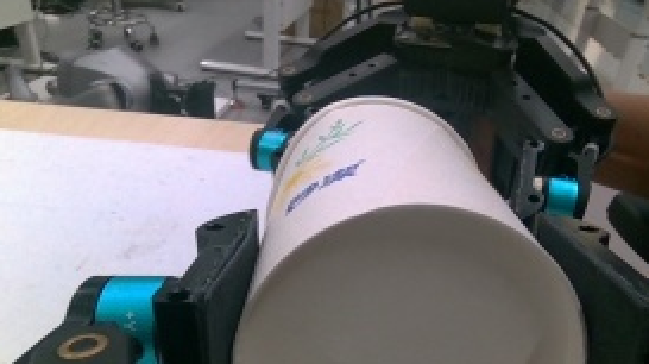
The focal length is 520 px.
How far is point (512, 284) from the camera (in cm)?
7.3
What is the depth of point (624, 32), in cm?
247.5
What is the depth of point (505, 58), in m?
0.202
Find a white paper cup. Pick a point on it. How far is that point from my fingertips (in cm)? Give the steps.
Where the fingertips would meet: at (393, 278), depth ≈ 11.4 cm
White paper cup: at (410, 343), depth ≈ 7.4 cm
Forward = object depth - fingertip depth = 7.4 - 11.4 = -4.0 cm
Right of the fingertips ≈ -0.1 cm
Down from the fingertips ≈ 0.7 cm
Distance = √(forward² + right² + down²) = √((-4.0)² + (-0.1)² + 0.7²) = 4.1 cm
